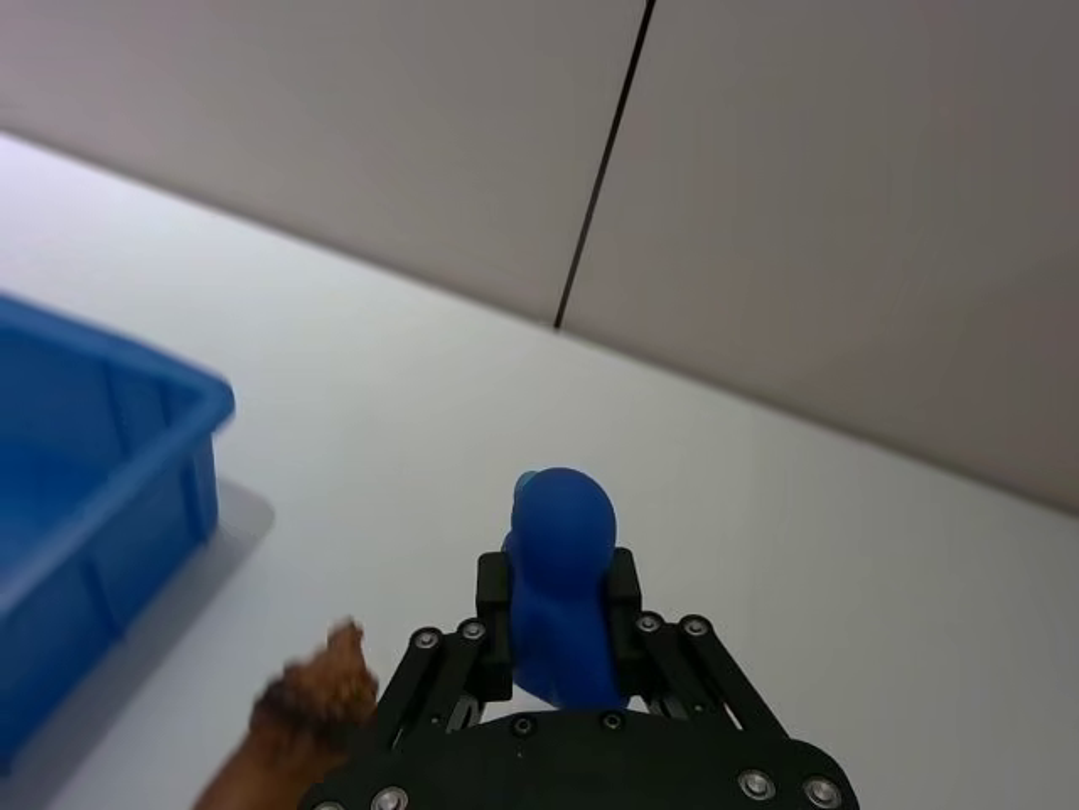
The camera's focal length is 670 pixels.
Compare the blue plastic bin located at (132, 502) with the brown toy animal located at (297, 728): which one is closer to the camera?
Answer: Of the blue plastic bin located at (132, 502) and the brown toy animal located at (297, 728), the shallower in depth is the brown toy animal.
